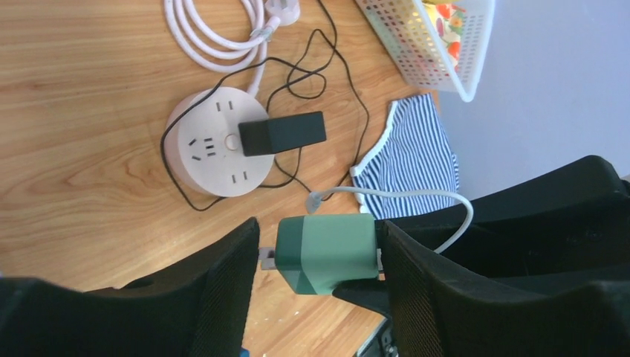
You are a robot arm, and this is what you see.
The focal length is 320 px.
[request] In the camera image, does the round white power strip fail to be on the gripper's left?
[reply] No.
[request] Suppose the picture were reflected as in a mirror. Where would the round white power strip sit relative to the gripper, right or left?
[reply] Right.
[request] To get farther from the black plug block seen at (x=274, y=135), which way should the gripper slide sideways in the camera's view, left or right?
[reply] Right.
